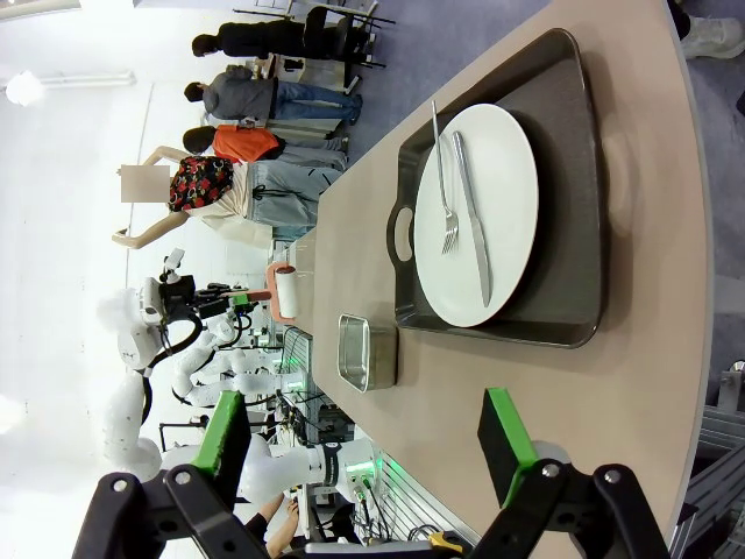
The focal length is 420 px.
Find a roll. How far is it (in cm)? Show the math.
Location: (285, 276)
Edges: (285, 268), (288, 317)
Apparent span = sqrt((288 - 285)^2 + (317 - 268)^2) = 49 px
True span: about 10.4 cm
Depth = focal length * true span / apparent span = 420 * 10.4 / 49 = 89.1 cm
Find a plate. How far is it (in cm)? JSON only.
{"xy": [497, 148], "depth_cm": 43.2}
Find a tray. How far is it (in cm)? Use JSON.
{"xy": [554, 308], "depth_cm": 36.4}
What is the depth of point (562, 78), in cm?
34.5
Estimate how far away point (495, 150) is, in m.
0.434
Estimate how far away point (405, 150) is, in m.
0.642
